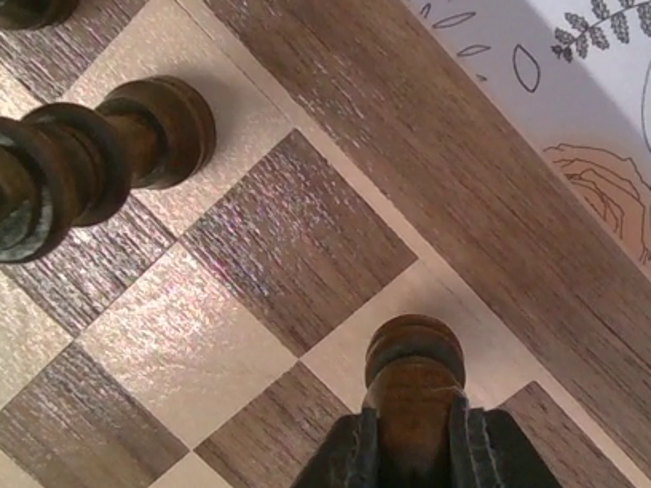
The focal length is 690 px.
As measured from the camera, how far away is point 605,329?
0.115 m

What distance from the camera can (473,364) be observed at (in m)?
0.122

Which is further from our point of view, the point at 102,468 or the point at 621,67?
the point at 102,468

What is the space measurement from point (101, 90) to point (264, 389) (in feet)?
0.198

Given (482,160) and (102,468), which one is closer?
(482,160)

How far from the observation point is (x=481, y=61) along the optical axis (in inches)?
5.05

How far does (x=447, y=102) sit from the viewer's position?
0.355 feet

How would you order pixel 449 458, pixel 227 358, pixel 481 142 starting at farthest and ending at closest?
pixel 227 358
pixel 481 142
pixel 449 458

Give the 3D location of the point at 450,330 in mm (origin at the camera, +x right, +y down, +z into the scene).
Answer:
(22, 15, 119)

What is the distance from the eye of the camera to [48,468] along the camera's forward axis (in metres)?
0.146

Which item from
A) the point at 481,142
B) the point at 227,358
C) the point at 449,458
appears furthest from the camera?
the point at 227,358

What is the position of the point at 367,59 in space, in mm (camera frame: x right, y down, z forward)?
(7, -30, 108)

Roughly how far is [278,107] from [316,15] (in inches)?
0.64

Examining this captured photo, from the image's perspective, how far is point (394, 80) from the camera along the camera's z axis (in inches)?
4.28

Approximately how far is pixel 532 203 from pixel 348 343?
0.136 ft

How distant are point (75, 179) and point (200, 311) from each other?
52 millimetres

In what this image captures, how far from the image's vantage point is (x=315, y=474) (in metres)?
0.075

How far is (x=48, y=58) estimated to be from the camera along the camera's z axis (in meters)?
0.119

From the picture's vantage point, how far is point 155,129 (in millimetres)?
104

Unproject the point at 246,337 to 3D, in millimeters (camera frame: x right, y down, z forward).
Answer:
(-14, 17, 129)

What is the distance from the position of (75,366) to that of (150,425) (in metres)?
0.018

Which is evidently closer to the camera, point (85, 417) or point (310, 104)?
point (310, 104)
